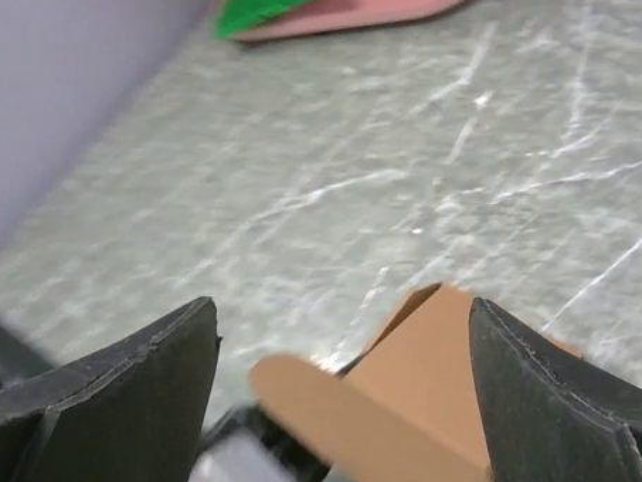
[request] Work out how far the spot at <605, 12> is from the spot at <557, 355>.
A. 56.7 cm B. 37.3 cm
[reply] A. 56.7 cm
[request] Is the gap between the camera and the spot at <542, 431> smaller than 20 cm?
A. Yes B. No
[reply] A. Yes
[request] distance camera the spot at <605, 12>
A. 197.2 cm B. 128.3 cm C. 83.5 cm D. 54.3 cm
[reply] D. 54.3 cm
